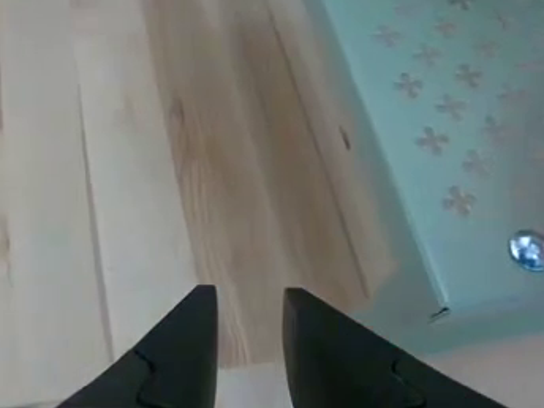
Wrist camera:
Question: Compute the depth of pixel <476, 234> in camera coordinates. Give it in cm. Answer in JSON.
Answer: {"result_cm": 11.7}

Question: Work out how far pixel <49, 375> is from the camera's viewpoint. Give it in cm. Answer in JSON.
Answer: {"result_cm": 21.2}

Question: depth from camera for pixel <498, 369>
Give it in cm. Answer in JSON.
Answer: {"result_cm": 24.0}

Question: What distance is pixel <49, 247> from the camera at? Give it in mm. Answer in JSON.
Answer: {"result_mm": 237}

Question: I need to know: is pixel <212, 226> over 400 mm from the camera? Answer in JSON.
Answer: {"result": false}

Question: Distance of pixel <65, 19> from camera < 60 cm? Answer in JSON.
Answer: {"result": true}

